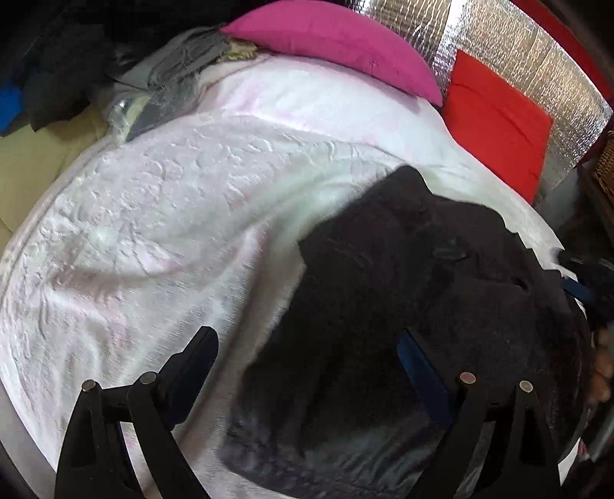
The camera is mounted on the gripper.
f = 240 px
Q: Checking: how far is the point at <282, 218> from my camera right now?
a: 29 cm
b: 20 cm
c: 41 cm
A: b
Q: I'd like the distance from the camera to the point at <365, 204>.
a: 18 cm
b: 8 cm
c: 40 cm
A: a
Q: Measure the point at <334, 297> to the point at <175, 168>, straight line.
a: 94 cm
b: 47 cm
c: 24 cm
A: c
Q: How far is the point at <329, 333> from me, looking through this camera?
a: 11 cm
b: 7 cm
A: a
Q: Work out whether the point at <400, 301> or the point at <175, 168> is the more distant one.
a: the point at <175, 168>
b: the point at <400, 301>
A: a
